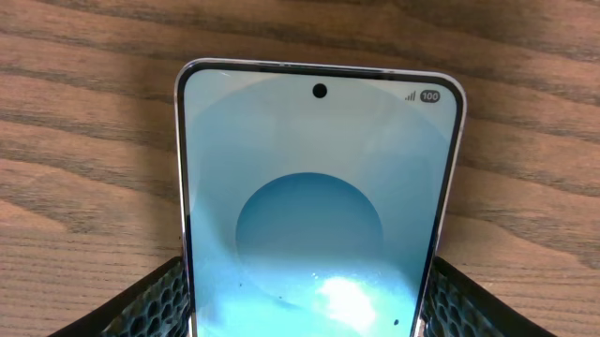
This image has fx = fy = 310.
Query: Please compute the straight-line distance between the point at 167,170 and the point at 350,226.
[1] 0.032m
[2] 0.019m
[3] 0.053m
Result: 3
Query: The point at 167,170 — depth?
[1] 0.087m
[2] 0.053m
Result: 1
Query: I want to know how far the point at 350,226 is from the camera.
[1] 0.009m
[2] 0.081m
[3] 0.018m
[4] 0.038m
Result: 2
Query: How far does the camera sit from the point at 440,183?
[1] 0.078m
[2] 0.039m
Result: 1
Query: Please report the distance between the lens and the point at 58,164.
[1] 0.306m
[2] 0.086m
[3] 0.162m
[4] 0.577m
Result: 2
